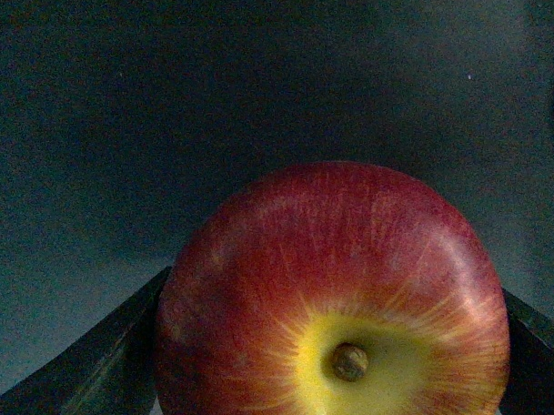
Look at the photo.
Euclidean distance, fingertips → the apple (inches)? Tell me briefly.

My estimate: 1.4 inches.

